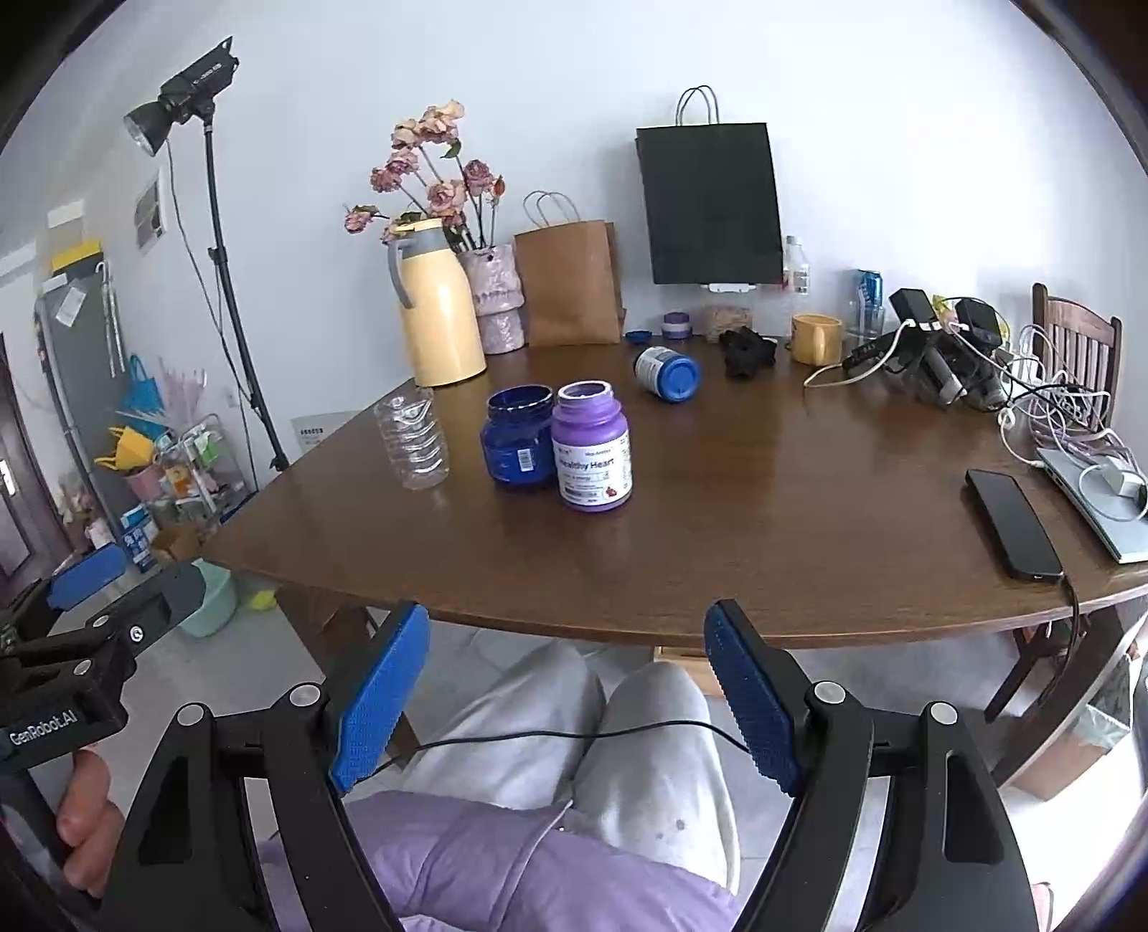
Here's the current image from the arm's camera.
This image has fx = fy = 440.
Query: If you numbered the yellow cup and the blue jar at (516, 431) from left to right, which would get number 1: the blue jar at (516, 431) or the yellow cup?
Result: the blue jar
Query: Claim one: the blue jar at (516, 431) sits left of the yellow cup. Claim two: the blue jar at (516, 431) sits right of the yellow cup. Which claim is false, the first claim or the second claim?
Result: the second claim
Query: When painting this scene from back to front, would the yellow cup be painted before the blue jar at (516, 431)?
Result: yes
